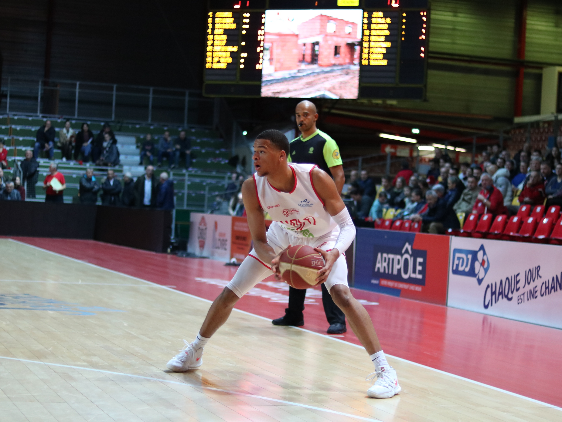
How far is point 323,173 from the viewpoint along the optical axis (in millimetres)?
4768

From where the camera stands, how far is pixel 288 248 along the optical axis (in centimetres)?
450

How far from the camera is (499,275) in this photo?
30.3ft

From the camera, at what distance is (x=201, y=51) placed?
2563 centimetres

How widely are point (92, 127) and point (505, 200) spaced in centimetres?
1544

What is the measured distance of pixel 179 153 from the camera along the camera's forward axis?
73.7 ft

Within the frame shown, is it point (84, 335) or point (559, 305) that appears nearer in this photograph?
point (84, 335)

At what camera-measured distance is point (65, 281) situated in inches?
390

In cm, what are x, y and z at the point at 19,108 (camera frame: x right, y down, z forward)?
(-933, -364, 2430)

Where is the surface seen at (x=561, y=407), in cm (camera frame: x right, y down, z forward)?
(188, 132, 451)

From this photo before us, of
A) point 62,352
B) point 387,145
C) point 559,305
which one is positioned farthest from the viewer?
point 387,145

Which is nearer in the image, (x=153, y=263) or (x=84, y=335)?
(x=84, y=335)

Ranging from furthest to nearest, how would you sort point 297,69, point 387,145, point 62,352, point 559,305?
point 387,145 → point 297,69 → point 559,305 → point 62,352

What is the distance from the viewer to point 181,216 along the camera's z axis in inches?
737

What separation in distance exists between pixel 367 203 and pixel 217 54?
4783 mm

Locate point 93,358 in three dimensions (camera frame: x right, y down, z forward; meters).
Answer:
(-1.41, 1.11, 5.13)

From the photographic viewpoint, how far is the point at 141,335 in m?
6.21

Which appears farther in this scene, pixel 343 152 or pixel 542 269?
pixel 343 152

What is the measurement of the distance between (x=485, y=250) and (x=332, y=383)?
534 centimetres

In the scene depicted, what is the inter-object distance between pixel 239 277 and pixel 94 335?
1.92 metres

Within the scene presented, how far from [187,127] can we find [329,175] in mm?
19345

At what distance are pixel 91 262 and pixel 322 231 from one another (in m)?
9.43

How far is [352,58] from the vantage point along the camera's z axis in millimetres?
13576
